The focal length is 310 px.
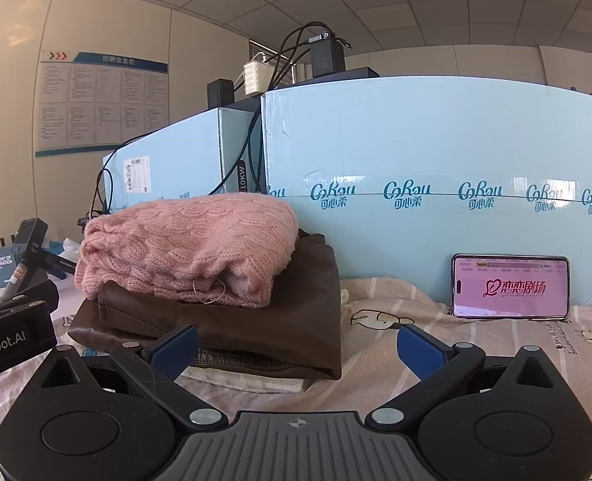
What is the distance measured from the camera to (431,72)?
126.93 inches

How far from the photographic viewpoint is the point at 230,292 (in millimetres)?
247

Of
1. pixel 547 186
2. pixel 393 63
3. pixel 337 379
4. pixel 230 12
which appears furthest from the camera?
pixel 393 63

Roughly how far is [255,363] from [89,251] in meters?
0.183

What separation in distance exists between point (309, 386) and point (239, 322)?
0.068 m

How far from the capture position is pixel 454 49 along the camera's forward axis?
2.985m

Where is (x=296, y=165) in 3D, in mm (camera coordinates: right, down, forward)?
(0, -90, 362)

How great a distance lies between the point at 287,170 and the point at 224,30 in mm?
3251

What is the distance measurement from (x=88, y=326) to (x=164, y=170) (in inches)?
13.81

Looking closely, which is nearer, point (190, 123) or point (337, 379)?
point (337, 379)

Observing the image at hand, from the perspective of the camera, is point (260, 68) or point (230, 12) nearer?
point (260, 68)

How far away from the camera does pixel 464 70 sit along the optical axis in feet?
9.851

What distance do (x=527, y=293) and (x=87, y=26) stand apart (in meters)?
2.713

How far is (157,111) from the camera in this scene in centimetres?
218.6

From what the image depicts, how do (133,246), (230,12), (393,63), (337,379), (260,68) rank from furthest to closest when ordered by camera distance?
(393,63) → (230,12) → (260,68) → (133,246) → (337,379)

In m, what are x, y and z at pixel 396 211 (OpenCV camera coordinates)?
(0.112, -0.033, 0.332)

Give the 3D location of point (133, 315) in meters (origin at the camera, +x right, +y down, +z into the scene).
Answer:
(-0.121, 0.055, 0.202)

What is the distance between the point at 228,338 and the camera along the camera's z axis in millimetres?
186

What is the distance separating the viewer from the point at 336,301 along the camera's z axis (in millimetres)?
241

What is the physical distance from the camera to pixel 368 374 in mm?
215

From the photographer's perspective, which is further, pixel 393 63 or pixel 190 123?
pixel 393 63

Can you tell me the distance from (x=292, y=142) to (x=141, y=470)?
0.357 m

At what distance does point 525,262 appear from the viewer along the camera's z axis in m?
0.279
